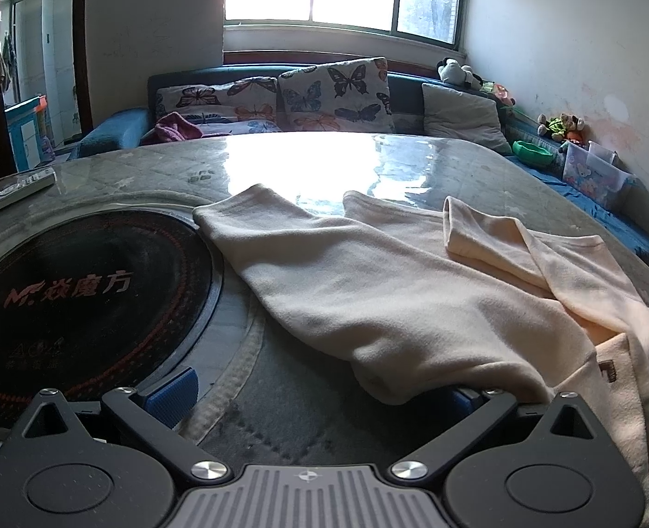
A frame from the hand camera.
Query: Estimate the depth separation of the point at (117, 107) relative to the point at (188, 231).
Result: That's about 4.0ft.
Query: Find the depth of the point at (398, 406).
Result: Looks like 0.5ft.
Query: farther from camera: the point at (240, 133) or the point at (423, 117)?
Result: I'd go with the point at (423, 117).
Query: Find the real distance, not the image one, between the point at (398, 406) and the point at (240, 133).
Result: About 4.8ft, straight-line.
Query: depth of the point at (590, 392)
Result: 0.4ft from the camera.
